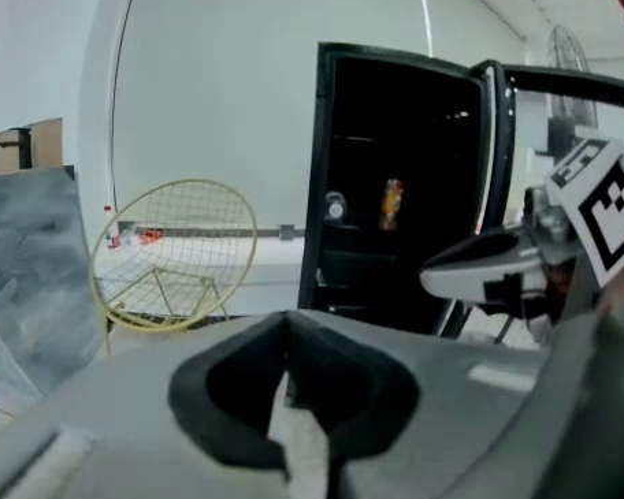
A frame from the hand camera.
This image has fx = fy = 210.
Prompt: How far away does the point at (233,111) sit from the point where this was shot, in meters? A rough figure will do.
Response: Around 0.75 m.

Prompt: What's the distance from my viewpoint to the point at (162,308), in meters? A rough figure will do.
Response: It's roughly 0.84 m from the lens.

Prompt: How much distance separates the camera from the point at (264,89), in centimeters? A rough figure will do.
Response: I'd say 75 cm.

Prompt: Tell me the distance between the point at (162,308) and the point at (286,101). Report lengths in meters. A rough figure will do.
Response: Roughly 1.16 m.

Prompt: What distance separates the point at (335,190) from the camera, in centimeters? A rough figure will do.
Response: Somewhere near 63 cm.

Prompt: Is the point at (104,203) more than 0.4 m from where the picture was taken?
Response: yep

